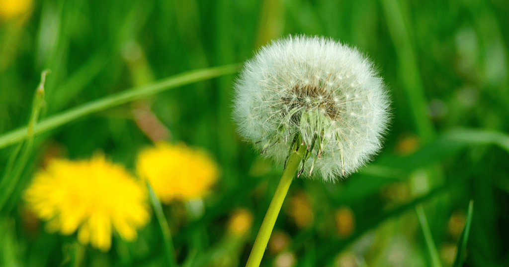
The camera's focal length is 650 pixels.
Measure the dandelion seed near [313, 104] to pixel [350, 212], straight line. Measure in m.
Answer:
0.136
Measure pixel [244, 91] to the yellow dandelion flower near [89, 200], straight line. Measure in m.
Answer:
0.095
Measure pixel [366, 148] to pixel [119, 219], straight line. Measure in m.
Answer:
0.109
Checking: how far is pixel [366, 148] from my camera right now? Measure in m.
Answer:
0.168
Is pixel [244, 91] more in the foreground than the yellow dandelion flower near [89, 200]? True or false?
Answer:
True
